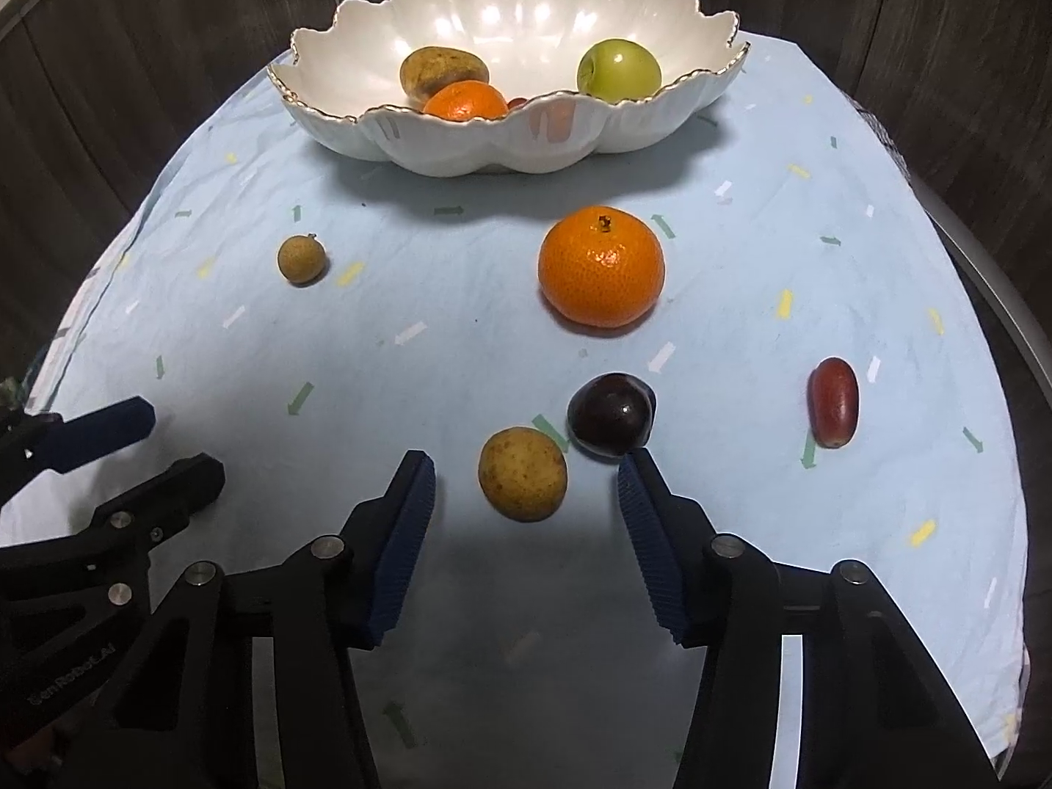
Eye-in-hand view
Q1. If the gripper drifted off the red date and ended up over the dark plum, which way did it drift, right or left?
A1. left

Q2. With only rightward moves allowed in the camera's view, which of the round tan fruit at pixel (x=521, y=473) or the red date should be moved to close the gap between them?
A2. the round tan fruit

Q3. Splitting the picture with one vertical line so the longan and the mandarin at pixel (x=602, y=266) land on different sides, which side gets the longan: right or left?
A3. left

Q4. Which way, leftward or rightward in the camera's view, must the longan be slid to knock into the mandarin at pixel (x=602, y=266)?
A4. rightward

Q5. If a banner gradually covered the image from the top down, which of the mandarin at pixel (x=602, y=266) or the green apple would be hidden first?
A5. the green apple

